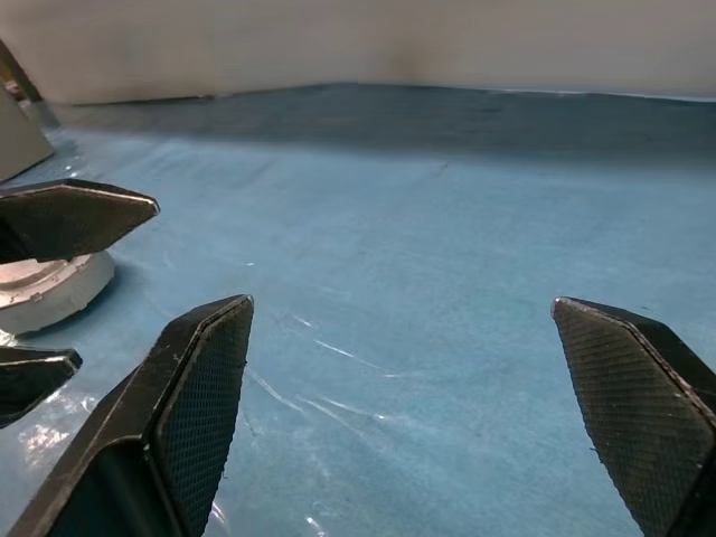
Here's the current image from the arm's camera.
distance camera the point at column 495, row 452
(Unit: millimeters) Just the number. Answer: 179
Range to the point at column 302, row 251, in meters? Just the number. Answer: 0.339
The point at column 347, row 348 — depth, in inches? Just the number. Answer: 9.7
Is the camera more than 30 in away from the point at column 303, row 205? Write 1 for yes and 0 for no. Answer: 0
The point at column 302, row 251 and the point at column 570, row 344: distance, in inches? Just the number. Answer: 10.3
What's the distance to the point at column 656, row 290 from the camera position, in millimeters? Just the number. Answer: 228
